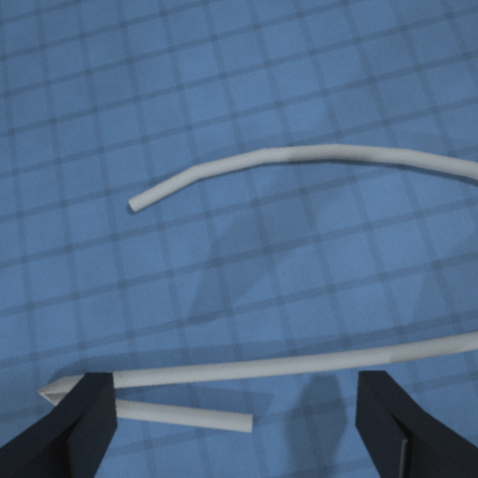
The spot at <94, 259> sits 3 inches from the gripper's fingertips.
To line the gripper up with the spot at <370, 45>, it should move 2 inches right and 5 inches up.
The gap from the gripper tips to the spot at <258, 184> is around 3 inches.
